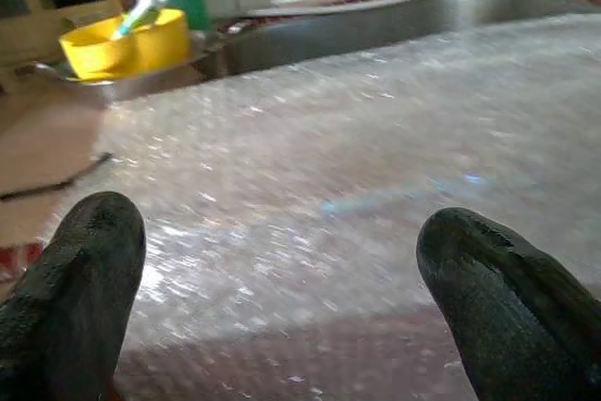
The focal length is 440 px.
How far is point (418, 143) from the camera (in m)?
0.222
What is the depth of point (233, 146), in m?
0.252
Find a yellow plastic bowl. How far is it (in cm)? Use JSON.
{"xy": [159, 46], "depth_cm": 37.6}
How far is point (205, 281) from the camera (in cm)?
20.2
